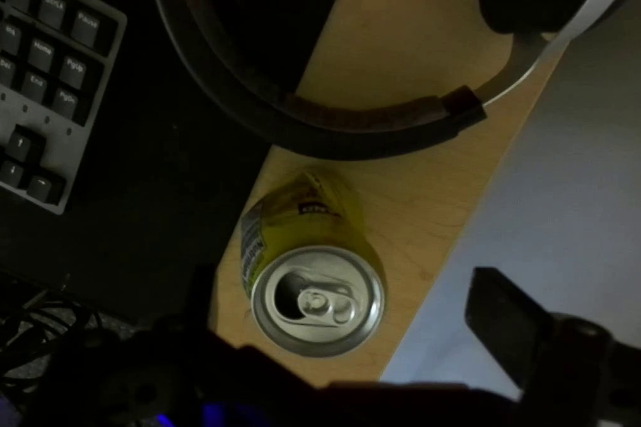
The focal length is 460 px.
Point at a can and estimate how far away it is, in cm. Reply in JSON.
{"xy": [311, 269], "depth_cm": 18.7}
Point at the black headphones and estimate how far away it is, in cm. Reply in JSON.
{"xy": [328, 133], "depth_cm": 23.6}
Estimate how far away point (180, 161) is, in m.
0.297
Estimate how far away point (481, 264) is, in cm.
90.9
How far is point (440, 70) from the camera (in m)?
0.269
